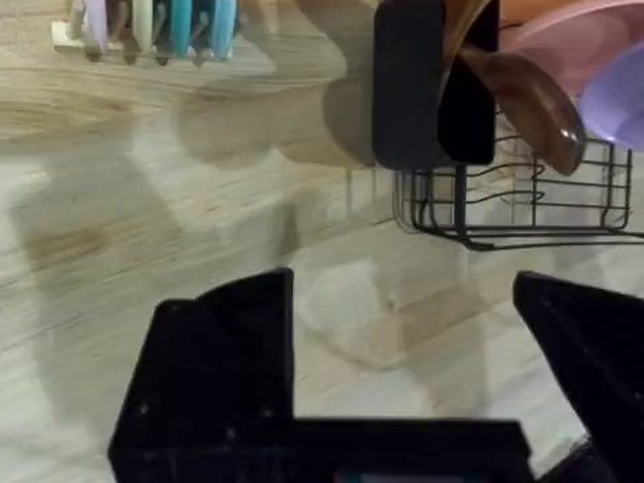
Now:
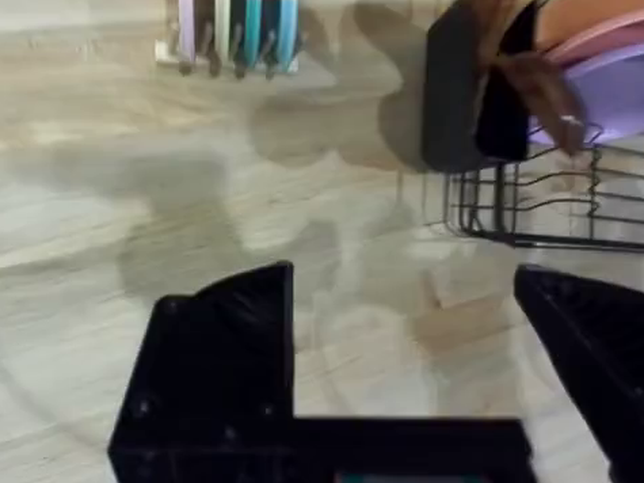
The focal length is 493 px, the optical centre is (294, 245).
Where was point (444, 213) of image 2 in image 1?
[394, 209]
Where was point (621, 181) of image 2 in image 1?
hidden
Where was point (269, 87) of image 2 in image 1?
[197, 75]
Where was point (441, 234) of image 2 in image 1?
[392, 232]
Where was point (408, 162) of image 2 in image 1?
[356, 156]
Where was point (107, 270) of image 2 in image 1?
[7, 311]
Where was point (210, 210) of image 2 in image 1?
[136, 226]
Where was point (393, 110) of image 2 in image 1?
[339, 100]
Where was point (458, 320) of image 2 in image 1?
[411, 322]
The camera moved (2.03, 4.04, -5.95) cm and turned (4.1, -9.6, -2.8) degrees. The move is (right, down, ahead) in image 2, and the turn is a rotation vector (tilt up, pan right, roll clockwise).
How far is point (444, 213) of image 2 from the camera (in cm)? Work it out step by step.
In image 1: (394, 209)
Lens distortion: small
Corrected for the turn = (394, 209) rotated by (-4.1, 9.6, 2.8) degrees = (484, 251)
Shift in x = 484 - 444 = 40 px
Pixels from centre = 484 - 294 = 190 px
Depth = (focal length · move right - pixels from centre · move ahead) / shift = (493 · 2.03 - 190 · (-5.95)) / 40 = (1000.79 - (-1130.5)) / 40 = 2131.29 / 40 = 53.3 cm
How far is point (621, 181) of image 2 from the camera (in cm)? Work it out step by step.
In image 1: hidden, so can't triangulate
Depth ≈ 60.4 cm
